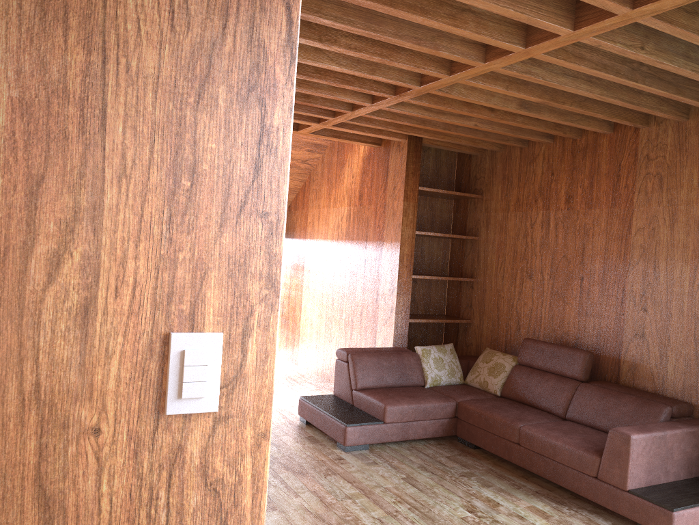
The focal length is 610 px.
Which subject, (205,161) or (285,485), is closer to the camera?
(205,161)

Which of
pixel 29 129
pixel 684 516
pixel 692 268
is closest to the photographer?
pixel 29 129

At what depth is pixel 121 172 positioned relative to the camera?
0.88m

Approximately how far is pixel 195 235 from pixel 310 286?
573 centimetres

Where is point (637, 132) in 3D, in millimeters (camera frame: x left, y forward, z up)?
(-1894, 4116, 908)

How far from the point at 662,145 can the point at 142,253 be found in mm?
3898

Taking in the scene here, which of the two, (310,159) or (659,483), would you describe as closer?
(659,483)

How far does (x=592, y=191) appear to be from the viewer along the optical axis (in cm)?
443

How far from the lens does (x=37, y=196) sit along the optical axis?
0.83 meters

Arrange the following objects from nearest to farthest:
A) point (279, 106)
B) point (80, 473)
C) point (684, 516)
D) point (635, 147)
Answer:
point (80, 473) → point (279, 106) → point (684, 516) → point (635, 147)

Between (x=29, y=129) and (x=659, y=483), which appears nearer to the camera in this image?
(x=29, y=129)

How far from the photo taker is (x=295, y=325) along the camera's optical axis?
6.96 metres

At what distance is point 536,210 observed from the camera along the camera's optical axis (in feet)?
16.1

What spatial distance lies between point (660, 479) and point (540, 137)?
2.60 metres

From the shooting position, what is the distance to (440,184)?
5776 millimetres

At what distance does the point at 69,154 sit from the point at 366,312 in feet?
15.6

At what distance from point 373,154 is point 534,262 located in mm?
1770

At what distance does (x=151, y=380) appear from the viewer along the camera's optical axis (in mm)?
915

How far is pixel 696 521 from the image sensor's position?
3014mm

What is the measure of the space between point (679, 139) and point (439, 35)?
1.95 meters

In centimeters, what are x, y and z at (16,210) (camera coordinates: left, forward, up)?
(46, 82, 7)

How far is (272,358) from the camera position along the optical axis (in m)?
1.01

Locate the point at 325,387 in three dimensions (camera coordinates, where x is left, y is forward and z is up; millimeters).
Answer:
(324, 5863, -1173)
